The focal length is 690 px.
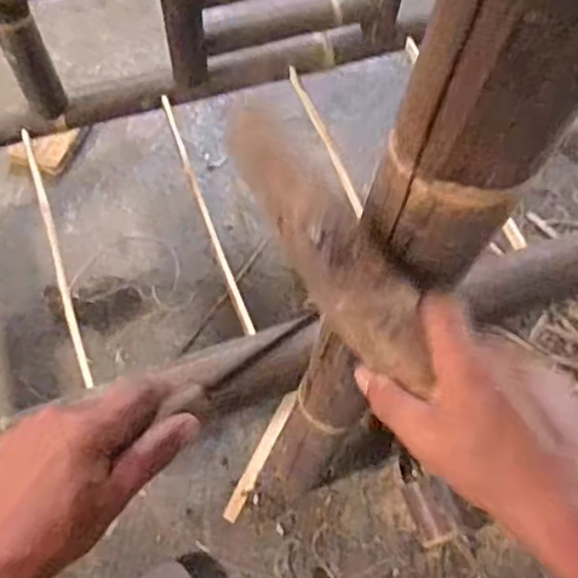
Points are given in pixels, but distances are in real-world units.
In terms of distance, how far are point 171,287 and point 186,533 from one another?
0.45m

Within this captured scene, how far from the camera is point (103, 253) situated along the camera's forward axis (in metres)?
1.38

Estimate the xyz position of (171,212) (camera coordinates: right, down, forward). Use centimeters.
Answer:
(-24.1, -15.8, 141.7)

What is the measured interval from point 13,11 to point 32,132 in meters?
0.24

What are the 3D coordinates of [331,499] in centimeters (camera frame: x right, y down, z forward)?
(7.3, 35.8, 119.3)

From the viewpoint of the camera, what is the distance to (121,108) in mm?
1157

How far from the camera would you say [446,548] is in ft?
3.77

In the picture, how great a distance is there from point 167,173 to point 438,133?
46.33 inches

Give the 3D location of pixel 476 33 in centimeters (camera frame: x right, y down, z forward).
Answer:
(7.9, -10.7, 28.5)

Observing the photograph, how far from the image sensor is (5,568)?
0.37 metres

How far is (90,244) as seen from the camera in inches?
54.25

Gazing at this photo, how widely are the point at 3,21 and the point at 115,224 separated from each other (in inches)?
21.31

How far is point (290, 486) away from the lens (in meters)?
1.20

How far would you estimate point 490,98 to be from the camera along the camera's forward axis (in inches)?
11.96

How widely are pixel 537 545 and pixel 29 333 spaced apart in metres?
1.20

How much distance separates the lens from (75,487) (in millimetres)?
386

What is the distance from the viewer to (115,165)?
146.7cm

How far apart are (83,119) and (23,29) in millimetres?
219
